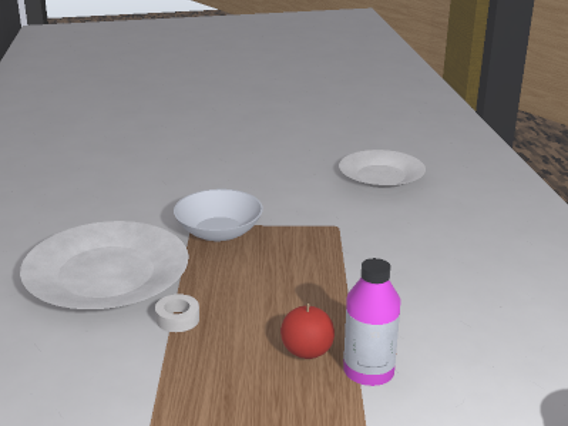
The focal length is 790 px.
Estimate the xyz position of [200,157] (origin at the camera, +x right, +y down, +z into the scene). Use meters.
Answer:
(-0.152, -0.101, 1.426)

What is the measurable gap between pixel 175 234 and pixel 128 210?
11.4 cm

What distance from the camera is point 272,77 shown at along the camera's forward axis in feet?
5.984

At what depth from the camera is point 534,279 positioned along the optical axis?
1.080 metres

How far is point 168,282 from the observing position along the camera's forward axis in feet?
3.367

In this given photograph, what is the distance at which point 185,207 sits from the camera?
3.923ft

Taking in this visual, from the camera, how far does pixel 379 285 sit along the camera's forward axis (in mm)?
841

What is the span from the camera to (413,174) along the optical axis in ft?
4.392

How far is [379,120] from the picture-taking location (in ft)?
5.202

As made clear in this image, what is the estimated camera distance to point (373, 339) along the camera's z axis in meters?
0.856

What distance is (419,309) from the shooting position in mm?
1015

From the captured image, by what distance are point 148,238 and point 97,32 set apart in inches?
48.60

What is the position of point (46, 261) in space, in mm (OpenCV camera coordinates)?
(-331, 68, 1081)

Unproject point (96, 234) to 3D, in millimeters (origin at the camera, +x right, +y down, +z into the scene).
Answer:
(-277, 32, 1147)
